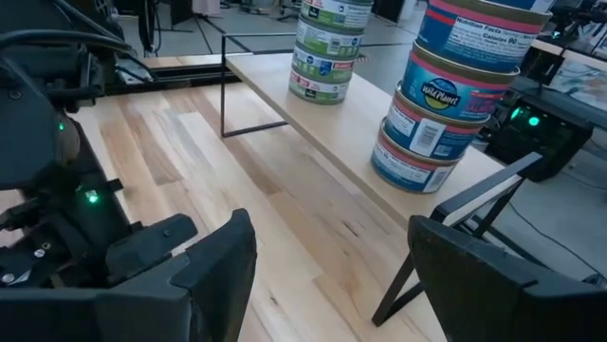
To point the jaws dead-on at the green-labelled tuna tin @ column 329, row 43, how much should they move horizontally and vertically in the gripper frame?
right: 0.013m, then up: 0.073m
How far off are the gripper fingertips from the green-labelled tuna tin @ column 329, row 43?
approximately 0.309m
